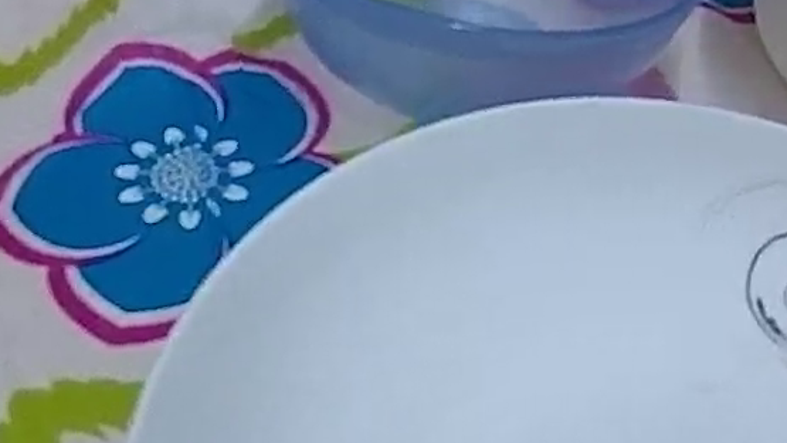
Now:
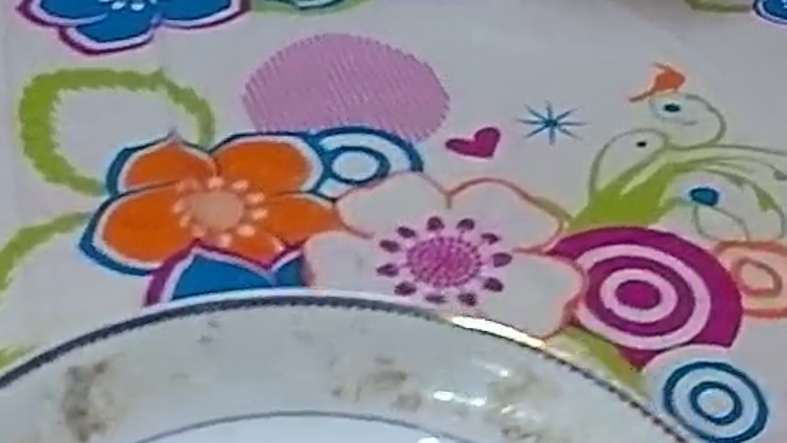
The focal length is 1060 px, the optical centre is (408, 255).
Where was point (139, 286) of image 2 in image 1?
out of view
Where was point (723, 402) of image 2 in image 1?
out of view
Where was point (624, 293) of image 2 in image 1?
out of view
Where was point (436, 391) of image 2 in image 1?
out of view
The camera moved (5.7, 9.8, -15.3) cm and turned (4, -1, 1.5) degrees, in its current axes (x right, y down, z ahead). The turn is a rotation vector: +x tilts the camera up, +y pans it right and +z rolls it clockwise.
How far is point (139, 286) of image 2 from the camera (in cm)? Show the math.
Match in image 1: out of view, so can't triangulate
Estimated depth ≈ 26.7 cm
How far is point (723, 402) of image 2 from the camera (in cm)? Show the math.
Match in image 1: out of view, so can't triangulate
Estimated depth ≈ 25.4 cm
